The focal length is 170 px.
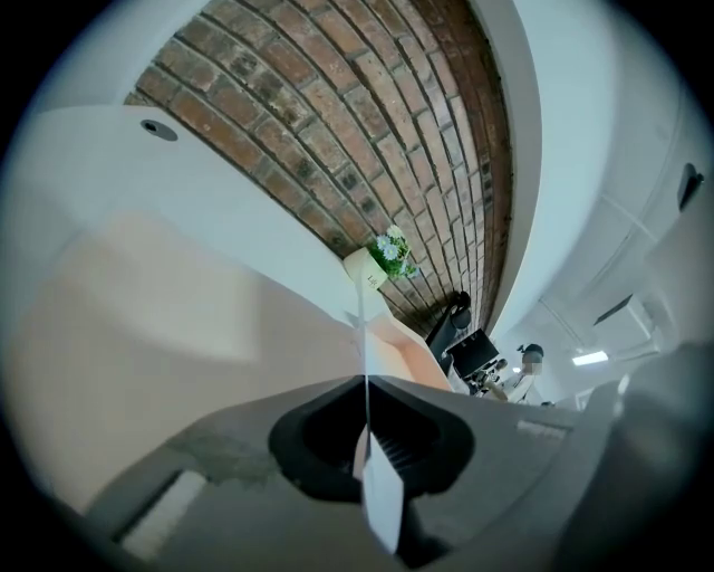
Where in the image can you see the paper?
(365,334)

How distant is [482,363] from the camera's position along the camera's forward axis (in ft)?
4.574

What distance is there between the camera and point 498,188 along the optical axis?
472 millimetres

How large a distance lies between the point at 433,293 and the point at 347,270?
561mm

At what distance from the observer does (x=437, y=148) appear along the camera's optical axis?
0.333m

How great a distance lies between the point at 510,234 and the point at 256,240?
3.281 feet

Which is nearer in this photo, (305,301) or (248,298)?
(248,298)

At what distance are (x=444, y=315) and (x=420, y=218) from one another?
1.583 ft

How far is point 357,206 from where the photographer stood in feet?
1.276

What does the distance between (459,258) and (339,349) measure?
0.707m

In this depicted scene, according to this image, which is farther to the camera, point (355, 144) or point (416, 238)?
point (416, 238)

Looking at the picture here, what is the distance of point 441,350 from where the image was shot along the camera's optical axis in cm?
95.5

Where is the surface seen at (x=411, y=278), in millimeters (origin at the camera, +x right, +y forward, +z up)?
(202, 665, 43)

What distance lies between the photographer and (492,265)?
856 mm

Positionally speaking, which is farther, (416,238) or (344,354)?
(416,238)

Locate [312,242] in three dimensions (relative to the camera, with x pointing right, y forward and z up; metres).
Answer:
(-0.107, 0.358, 0.103)

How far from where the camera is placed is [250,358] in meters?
0.105

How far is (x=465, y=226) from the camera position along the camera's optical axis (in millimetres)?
560
